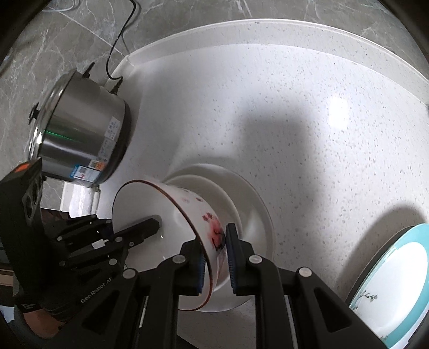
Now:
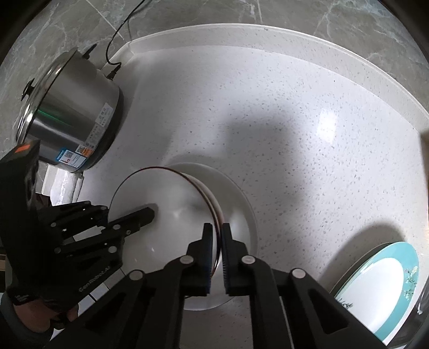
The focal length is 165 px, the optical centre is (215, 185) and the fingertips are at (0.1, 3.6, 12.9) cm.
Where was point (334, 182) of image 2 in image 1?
[348, 168]
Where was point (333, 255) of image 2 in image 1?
[354, 245]
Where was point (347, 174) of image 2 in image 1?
[360, 158]
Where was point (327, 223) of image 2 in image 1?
[346, 211]
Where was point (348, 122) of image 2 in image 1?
[354, 103]
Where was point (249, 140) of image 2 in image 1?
[257, 135]
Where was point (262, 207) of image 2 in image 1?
[276, 201]
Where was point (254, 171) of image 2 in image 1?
[265, 165]
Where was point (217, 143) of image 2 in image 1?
[225, 142]
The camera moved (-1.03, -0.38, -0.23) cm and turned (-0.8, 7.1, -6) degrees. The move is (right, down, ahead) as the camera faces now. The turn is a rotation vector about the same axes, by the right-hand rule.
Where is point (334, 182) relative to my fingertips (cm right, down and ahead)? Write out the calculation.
In image 1: (348, 168)
Lens distortion: too large to triangulate
Estimated depth: about 18.1 cm
Right of the camera: about 16.2 cm
Down from the camera: about -0.4 cm
From the fingertips = (right, down, depth) - fingertips = (16.2, -0.4, 18.1) - (0.1, 3.6, 12.9) = (16.1, -4.0, 5.2) cm
If I closed now, would that point be between the fingertips? no
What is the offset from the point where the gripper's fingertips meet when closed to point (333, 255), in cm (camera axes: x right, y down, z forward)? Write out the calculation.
In image 1: (354, 245)
Lens distortion: too large to triangulate
Estimated depth: about 16.3 cm
Right of the camera: about 15.8 cm
Down from the camera: about 9.3 cm
From the fingertips = (right, down, depth) - fingertips = (15.8, 9.3, 16.3) - (0.1, 3.6, 12.9) = (15.7, 5.7, 3.4) cm
If I closed now, would that point be between the fingertips? no
